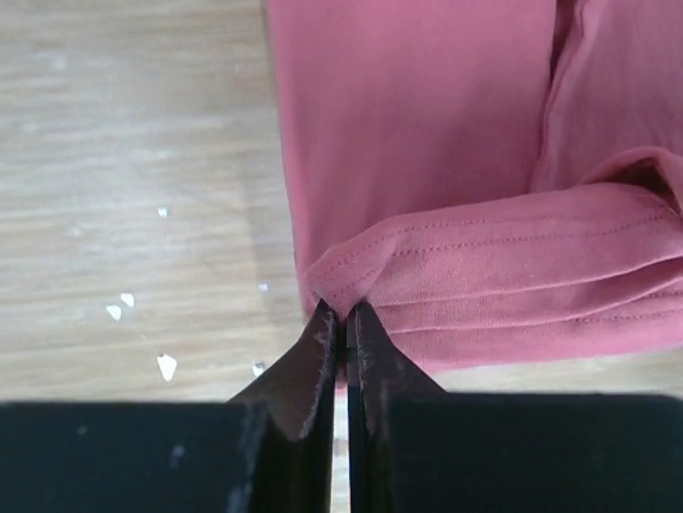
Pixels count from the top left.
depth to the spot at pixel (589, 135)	23.6 cm.
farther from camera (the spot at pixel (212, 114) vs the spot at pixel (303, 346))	The spot at pixel (212, 114).
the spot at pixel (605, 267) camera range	15.0 cm.
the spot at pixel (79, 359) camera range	28.4 cm.
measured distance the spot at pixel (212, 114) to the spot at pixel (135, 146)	3.6 cm.
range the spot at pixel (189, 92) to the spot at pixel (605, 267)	16.8 cm.
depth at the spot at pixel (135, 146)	23.0 cm.
